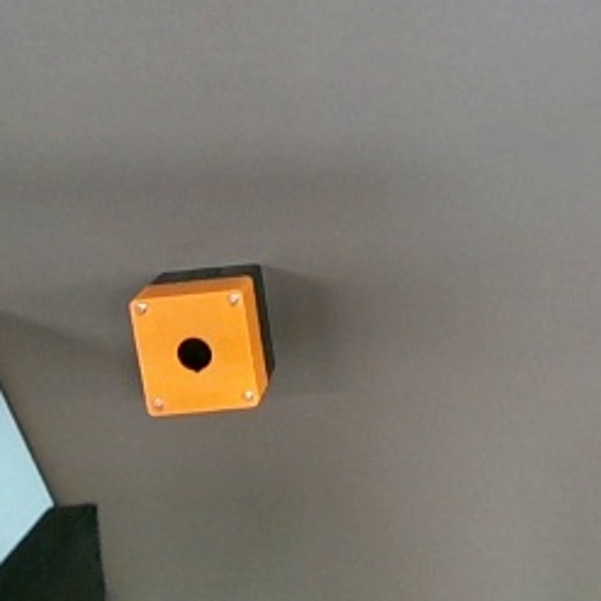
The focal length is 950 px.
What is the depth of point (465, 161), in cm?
63.1
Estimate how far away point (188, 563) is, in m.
0.685
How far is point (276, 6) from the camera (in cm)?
61.4
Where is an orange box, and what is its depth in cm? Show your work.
Pixel: (200, 322)
Opposite edges: (136, 349), (269, 333)
Apparent span = √((269 − 136)² + (349 − 333)²) = 134 px
Actual span ≈ 8.3 cm
Distance = focal length × actual span ÷ apparent span = 950 × 8.3 ÷ 134 = 58.8 cm
